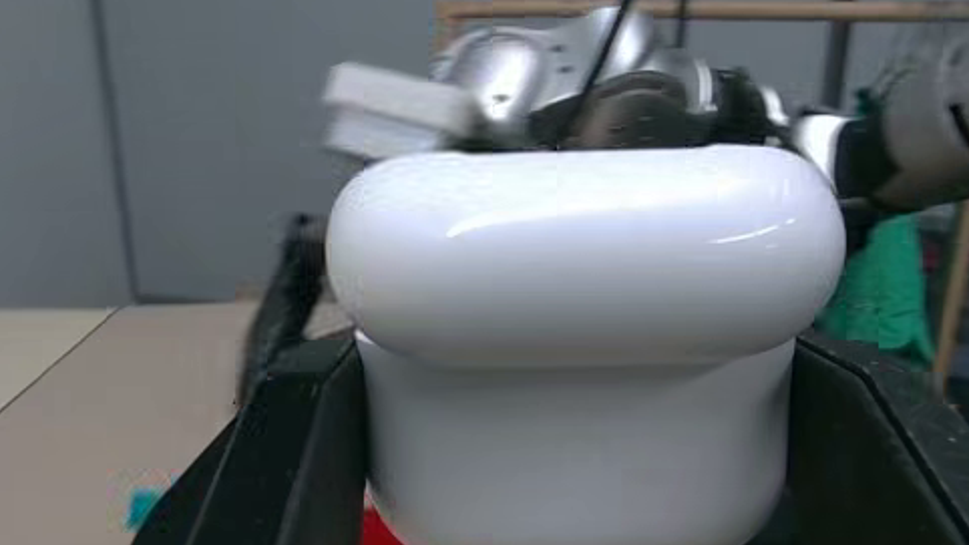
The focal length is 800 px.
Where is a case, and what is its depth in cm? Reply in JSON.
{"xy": [586, 350], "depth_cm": 8.0}
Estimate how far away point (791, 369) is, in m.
0.091
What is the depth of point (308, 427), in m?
0.075
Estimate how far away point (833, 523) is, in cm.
7.9
